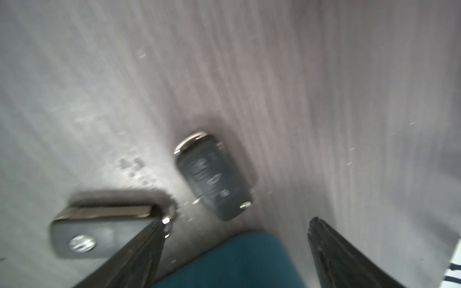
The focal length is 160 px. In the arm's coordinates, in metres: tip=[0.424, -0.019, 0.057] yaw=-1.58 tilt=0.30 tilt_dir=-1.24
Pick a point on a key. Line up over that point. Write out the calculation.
Key: at (214, 174)
Spot straight below the gripper: (224, 200)
Gap right in the image ≈ -0.006 m
Gap up in the image ≈ 0.022 m
Image right, in the arm's axes = (cos(yaw), sin(yaw)) = (cos(-1.58), sin(-1.58)) = (-0.009, -1.000)
Image up, in the arm's axes = (-sin(yaw), cos(yaw)) = (1.000, -0.009)
Move = gap right × image right + gap up × image up = -0.006 × (-0.009, -1.000) + 0.022 × (1.000, -0.009) = (0.022, 0.006) m
Goal = tip + move = (0.424, -0.019) + (0.022, 0.006) = (0.446, -0.013) m
Length of the move = √(0.022² + 0.006²) = 0.023 m
Lined up to begin with (within 0.02 m)? 0.023 ≥ 0.02, so no
